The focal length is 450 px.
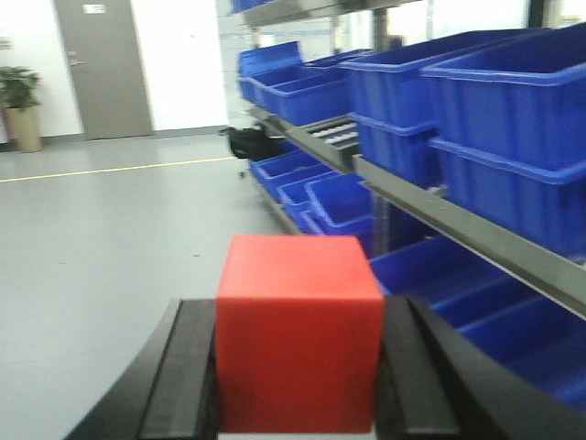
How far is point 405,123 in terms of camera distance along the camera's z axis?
1076 mm

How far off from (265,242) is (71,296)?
3038 mm

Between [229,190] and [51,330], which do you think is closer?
[51,330]

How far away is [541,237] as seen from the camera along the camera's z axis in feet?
2.629

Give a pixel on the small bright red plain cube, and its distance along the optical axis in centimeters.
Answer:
(297, 358), 9.3 centimeters

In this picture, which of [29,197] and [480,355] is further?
[29,197]

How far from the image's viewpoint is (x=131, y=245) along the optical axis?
11.192ft

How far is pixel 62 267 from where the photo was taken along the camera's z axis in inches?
123.80

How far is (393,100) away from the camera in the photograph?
1081 mm

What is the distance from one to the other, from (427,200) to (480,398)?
104.0cm

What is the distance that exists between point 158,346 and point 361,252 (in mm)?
50

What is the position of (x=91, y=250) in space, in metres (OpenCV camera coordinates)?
(-1.485, 0.348, 3.358)

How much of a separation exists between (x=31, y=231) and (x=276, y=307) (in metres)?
4.246

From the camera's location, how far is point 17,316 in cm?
259.3

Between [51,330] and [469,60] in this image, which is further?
[51,330]

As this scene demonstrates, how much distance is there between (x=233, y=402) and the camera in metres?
0.097

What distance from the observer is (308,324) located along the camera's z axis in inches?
3.50

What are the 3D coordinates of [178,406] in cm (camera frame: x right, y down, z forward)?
(-2.0, 3.5, 7.9)
